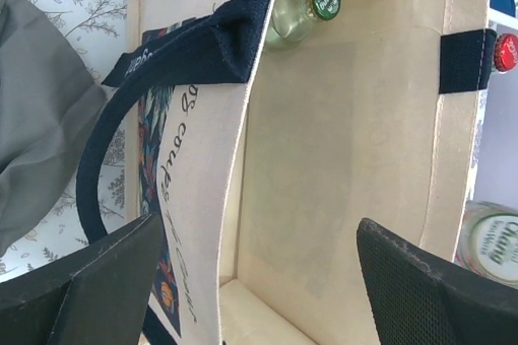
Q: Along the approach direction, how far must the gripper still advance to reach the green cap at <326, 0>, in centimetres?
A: Looks like 20.1 centimetres.
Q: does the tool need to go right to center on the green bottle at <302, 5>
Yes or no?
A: Yes.
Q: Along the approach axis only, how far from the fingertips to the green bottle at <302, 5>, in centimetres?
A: Roughly 20.4 centimetres ahead of the tips.
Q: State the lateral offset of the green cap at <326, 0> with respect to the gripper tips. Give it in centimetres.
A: Best guess: 4.9 centimetres right.
